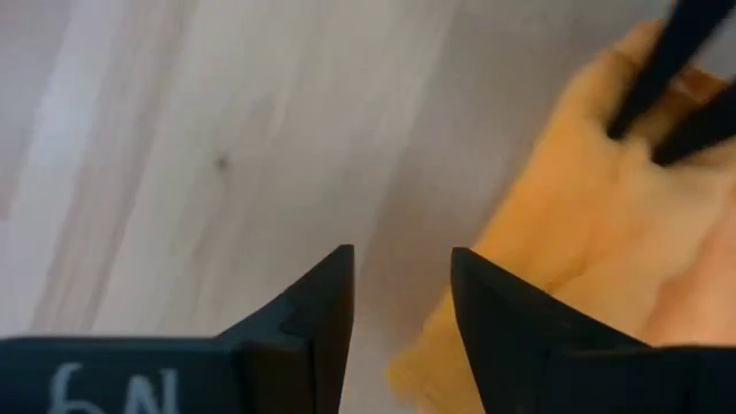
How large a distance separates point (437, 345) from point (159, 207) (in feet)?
0.382

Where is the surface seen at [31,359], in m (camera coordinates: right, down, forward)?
(-0.033, 0.015, 0.036)

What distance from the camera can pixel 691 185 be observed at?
0.123m

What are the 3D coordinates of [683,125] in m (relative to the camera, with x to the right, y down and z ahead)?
(0.100, -0.026, 0.117)

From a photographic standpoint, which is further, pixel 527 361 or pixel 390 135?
pixel 390 135

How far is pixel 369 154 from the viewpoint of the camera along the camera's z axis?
137mm

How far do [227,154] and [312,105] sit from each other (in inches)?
1.44

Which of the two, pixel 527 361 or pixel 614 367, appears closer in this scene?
pixel 614 367

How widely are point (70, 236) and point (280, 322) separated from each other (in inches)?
4.99

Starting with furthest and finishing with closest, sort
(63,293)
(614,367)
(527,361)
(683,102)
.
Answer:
1. (63,293)
2. (683,102)
3. (527,361)
4. (614,367)

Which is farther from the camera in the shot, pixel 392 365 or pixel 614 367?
pixel 392 365

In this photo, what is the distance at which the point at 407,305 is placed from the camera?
14.0cm

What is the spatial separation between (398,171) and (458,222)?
2.9cm

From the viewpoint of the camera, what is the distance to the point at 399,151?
0.137m

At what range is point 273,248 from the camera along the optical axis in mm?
140

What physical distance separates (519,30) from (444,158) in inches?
2.08

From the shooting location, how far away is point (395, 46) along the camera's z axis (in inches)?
5.29

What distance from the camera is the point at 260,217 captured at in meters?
0.139

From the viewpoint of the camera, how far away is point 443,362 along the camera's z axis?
0.136m

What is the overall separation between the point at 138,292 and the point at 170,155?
54 millimetres

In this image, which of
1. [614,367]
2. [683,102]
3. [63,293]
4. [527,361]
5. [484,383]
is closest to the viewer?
[614,367]

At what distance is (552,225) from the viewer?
0.427ft

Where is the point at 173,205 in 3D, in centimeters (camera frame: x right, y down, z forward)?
(-7.3, -0.1, 14.0)
